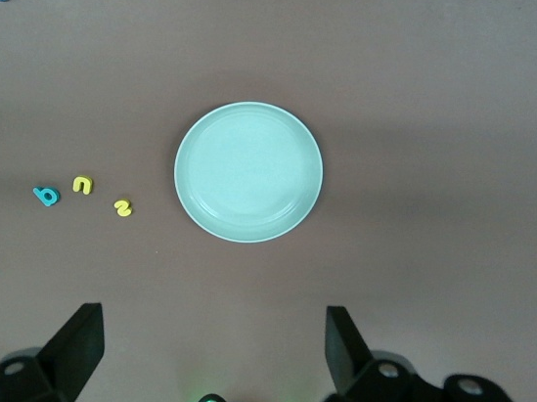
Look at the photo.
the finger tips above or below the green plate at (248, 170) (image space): Below.
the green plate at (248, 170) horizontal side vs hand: Right.
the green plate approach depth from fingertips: 368 millimetres.
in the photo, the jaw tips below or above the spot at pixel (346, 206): Below.
